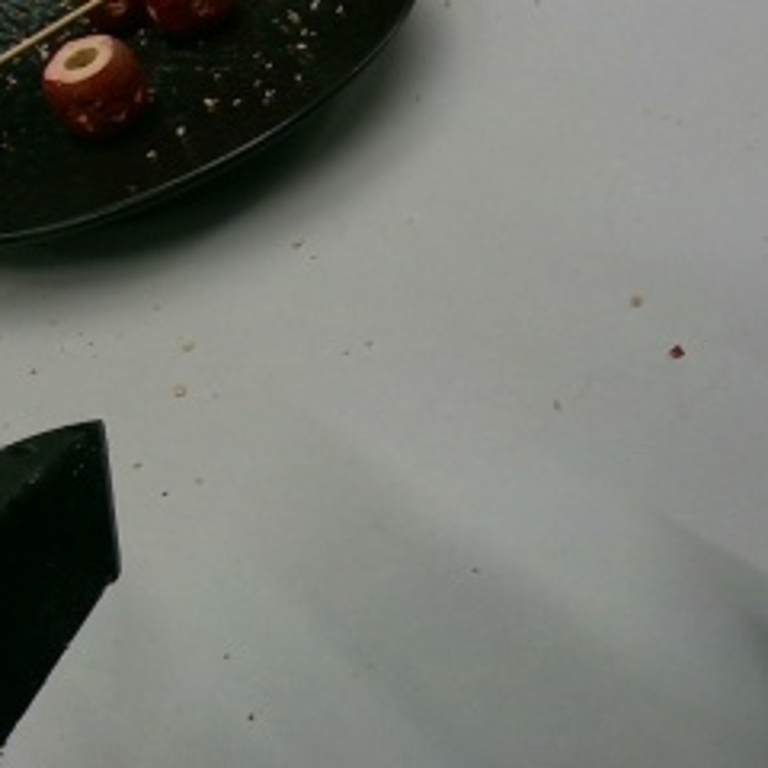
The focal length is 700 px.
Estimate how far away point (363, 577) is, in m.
0.123
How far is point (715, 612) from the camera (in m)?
0.107
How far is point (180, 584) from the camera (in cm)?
13.0
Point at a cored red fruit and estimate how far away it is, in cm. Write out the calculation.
Pixel: (97, 91)
Endpoints: (68, 43), (123, 126)
Size in the image = sqrt((123 - 68)**2 + (126 - 43)**2) = 100 px
True size ~ 3.1 cm
Depth = focal length * true size / size in the image = 700 * 3.1 / 100 = 21.7 cm
